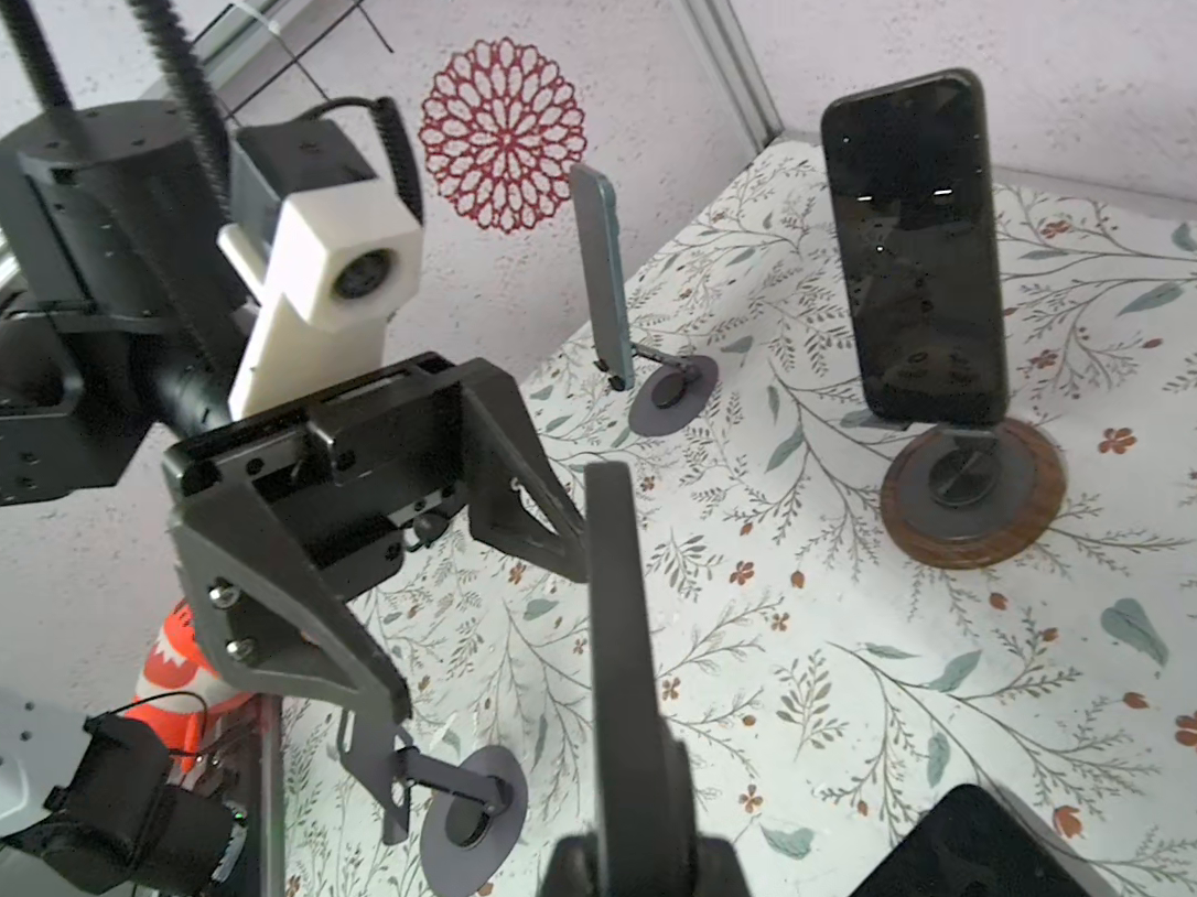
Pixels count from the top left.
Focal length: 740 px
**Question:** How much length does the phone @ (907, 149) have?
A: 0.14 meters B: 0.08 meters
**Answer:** A: 0.14 meters

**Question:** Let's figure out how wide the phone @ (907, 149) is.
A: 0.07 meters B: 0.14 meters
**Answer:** A: 0.07 meters

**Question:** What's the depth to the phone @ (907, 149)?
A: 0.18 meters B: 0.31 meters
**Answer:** B: 0.31 meters

